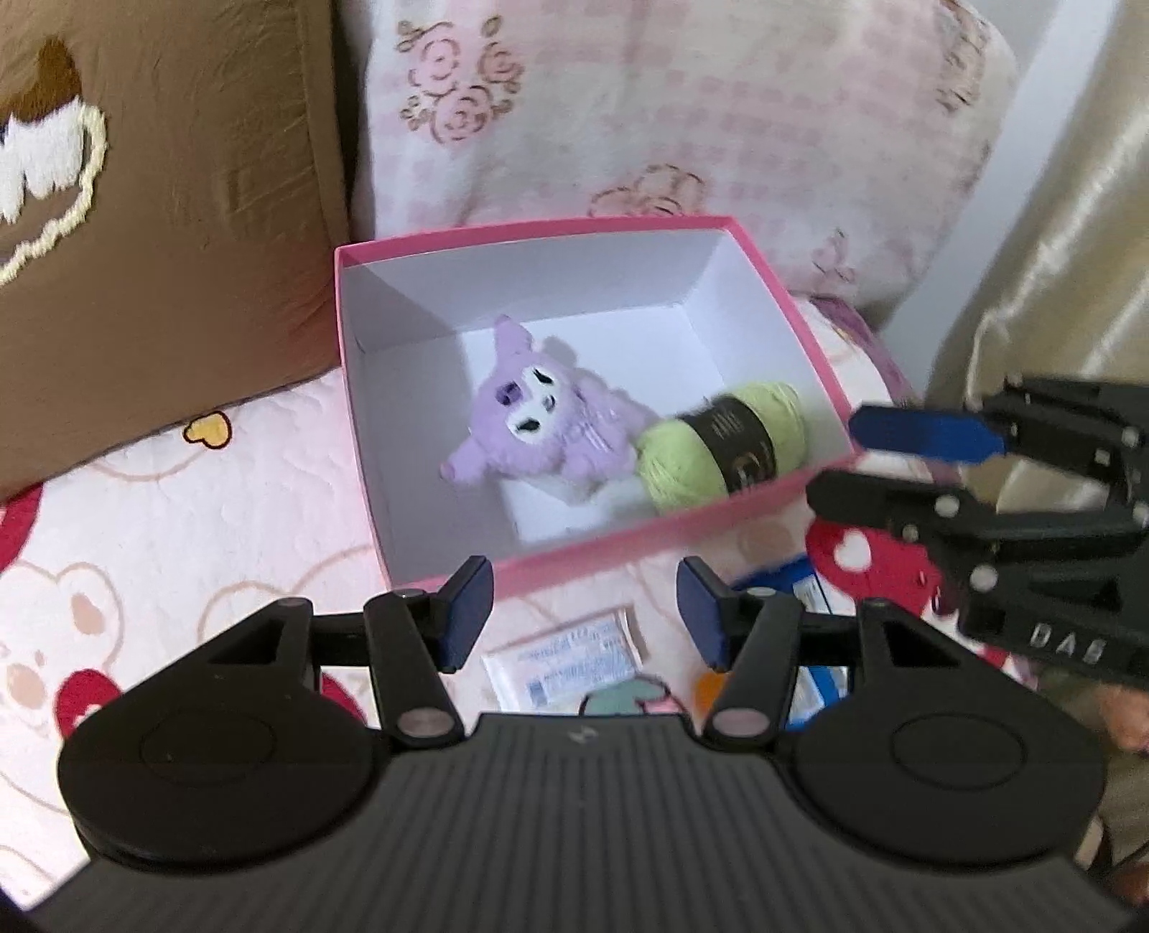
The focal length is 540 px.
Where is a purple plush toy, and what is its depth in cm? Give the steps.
Pixel: (540, 419)
Edges: (475, 397), (635, 458)
Size in the image = sqrt((635 - 475)**2 + (458 - 397)**2) = 171 px
Actual size ~ 10.1 cm
Distance = focal length * actual size / size in the image = 540 * 10.1 / 171 = 31.9 cm
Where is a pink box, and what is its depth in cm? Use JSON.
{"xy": [672, 309], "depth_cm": 45.4}
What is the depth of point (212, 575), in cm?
27.7
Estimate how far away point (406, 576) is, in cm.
31.1
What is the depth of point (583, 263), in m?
0.370
